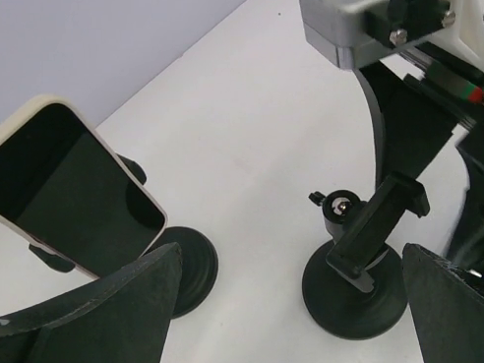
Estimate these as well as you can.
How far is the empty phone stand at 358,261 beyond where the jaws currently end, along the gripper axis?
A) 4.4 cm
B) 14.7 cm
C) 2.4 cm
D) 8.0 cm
A
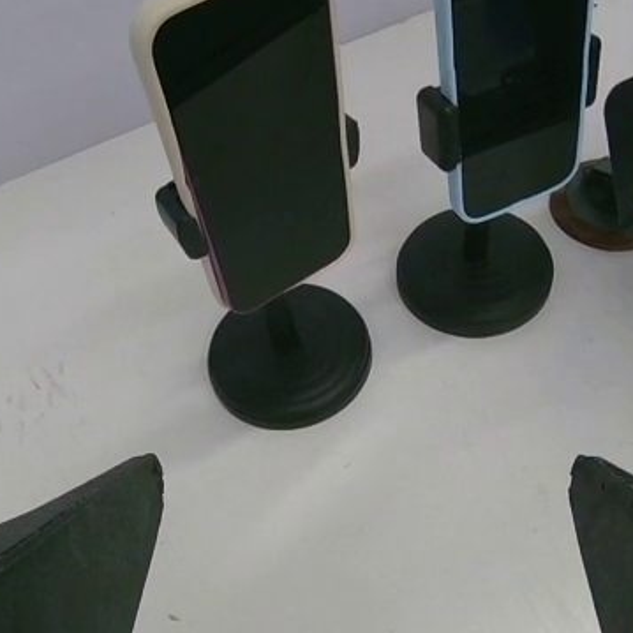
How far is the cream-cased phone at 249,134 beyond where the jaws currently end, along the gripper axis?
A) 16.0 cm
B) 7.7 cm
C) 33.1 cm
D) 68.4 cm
A
